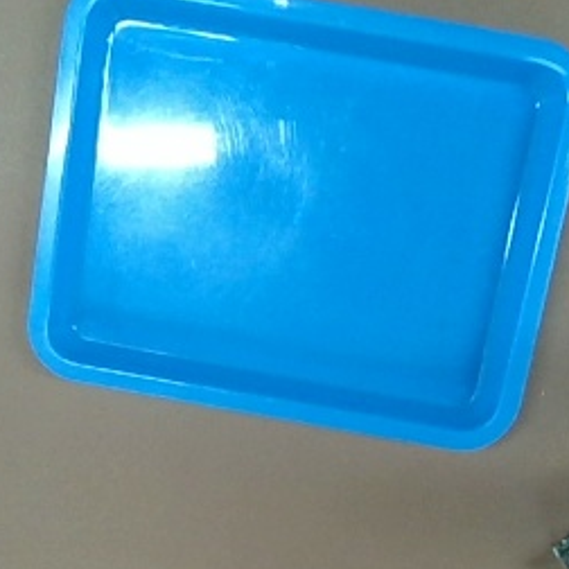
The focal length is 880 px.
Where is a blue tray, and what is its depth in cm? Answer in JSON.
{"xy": [305, 202], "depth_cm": 58.9}
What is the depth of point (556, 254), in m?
0.588
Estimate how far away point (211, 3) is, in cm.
54.1
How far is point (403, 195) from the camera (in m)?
0.585
